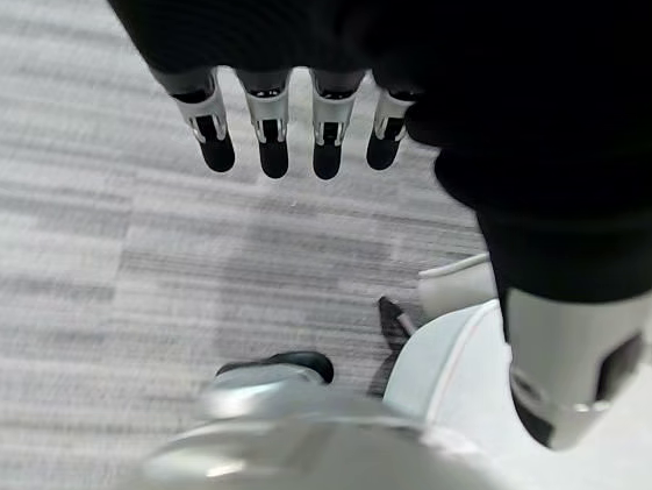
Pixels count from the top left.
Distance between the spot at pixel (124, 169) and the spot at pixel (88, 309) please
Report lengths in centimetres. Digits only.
21.0
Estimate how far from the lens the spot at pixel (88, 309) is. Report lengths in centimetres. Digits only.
50.7
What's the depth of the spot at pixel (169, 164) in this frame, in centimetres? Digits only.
56.4
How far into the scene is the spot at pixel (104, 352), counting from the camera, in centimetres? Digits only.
50.1
